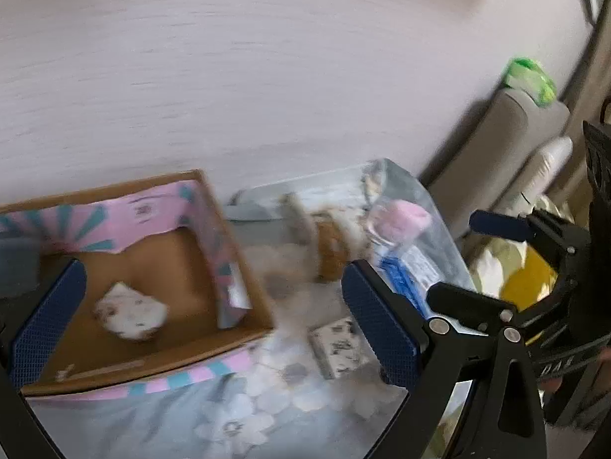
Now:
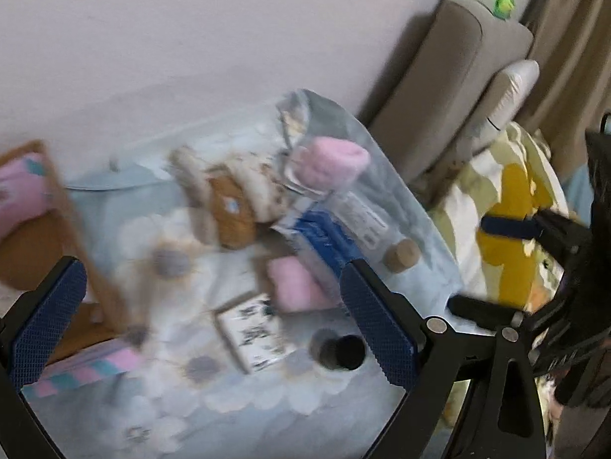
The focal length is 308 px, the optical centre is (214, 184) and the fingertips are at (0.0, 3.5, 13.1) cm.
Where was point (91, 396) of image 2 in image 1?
[197, 393]
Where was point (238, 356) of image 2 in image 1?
[325, 364]
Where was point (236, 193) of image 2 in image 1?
[337, 236]
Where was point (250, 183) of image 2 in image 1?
[348, 230]
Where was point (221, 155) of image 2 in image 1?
[319, 204]
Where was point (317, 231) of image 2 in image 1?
[395, 271]
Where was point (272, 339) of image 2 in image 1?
[353, 351]
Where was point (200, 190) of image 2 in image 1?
[308, 231]
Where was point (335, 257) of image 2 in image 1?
[405, 292]
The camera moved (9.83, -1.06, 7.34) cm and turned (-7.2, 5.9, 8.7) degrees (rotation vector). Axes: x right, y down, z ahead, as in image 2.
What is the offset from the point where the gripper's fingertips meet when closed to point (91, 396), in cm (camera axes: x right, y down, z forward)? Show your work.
Same point in image 1: (197, 393)
Lens distortion: too large to triangulate
Depth ≈ 21.8 cm
Right of the camera ≈ -11.3 cm
Down from the camera ≈ 19.6 cm
From the fingertips = (right, down, depth) − fingertips = (-11.3, 19.6, 21.8) − (0.0, 3.5, 13.1) = (-11.3, 16.1, 8.7) cm
Is that point where the fingertips would close? no
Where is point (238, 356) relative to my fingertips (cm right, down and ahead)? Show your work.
Same point in image 1: (325, 364)
Lens distortion: too large to triangulate
Depth ≈ 25.4 cm
Right of the camera ≈ 2.2 cm
Down from the camera ≈ 16.0 cm
From the fingertips = (right, down, depth) − fingertips = (2.2, 16.0, 25.4) − (0.0, 3.5, 13.1) = (2.2, 12.5, 12.3) cm
Is that point where the fingertips would close? no
